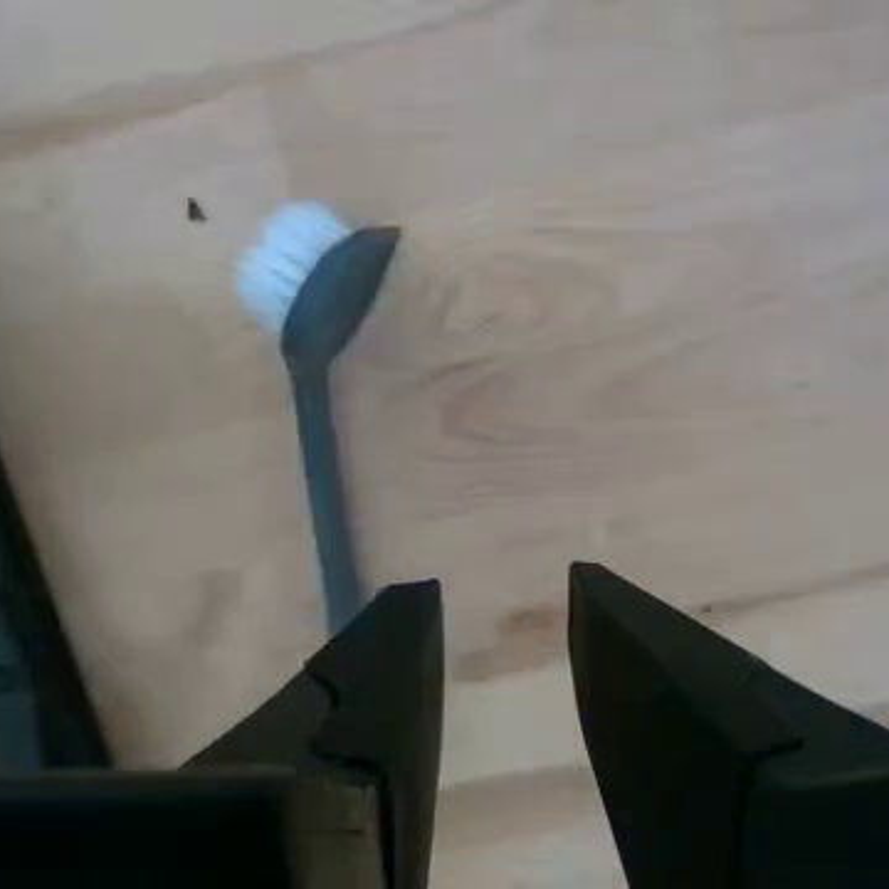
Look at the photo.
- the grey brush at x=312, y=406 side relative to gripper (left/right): Left
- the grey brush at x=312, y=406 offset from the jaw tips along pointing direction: 14.6 centimetres
